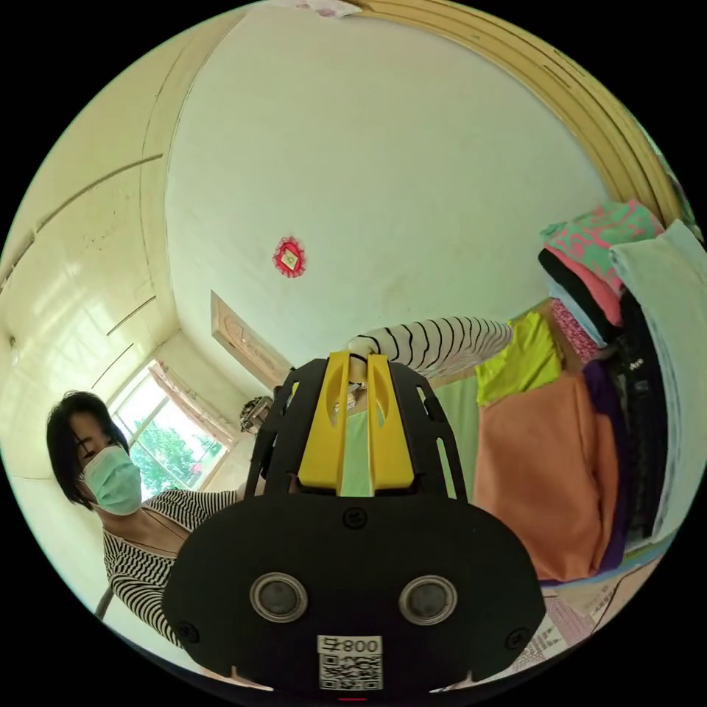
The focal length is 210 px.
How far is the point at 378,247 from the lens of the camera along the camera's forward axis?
0.835m

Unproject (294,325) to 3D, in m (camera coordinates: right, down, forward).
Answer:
(-0.459, -0.265, 1.503)

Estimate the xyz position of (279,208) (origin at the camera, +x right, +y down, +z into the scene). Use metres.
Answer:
(-0.406, -0.805, 0.881)

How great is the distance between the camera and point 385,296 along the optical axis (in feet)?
3.286

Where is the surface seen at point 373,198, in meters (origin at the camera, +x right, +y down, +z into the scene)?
(0.073, -0.652, 0.682)

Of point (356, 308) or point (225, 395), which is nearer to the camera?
point (356, 308)

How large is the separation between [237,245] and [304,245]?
61.3cm

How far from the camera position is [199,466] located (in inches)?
100.53

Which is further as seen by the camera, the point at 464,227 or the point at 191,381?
the point at 191,381

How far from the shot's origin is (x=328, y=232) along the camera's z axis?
88.0 cm

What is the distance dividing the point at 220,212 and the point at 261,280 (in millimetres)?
596

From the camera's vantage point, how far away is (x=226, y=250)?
1.253m

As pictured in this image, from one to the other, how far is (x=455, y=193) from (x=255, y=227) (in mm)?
1102

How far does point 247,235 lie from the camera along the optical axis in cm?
108.7

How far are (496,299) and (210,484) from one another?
4.129 meters

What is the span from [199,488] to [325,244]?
12.821 feet

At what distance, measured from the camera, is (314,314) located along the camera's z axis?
1332 millimetres

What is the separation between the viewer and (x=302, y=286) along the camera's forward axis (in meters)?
1.207

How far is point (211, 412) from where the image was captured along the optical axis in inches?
111.75

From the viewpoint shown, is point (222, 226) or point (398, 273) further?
point (222, 226)

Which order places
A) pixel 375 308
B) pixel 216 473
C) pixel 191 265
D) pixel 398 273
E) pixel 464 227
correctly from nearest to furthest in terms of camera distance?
pixel 464 227 < pixel 398 273 < pixel 375 308 < pixel 191 265 < pixel 216 473

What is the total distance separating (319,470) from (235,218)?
1.562 m

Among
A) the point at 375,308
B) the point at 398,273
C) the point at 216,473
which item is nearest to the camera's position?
the point at 398,273
